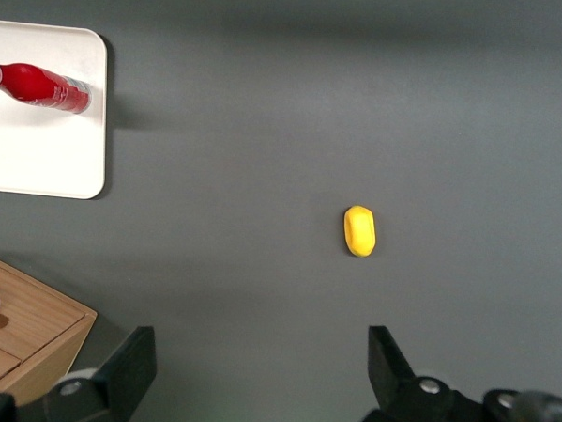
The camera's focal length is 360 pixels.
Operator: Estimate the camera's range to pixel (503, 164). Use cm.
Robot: 58.9 cm
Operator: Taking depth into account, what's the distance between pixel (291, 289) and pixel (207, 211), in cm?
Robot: 19.6 cm
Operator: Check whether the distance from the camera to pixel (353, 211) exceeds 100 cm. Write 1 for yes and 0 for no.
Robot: 0
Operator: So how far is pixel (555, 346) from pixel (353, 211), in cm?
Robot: 45.0 cm
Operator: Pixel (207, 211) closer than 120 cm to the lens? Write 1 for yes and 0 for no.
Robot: 1
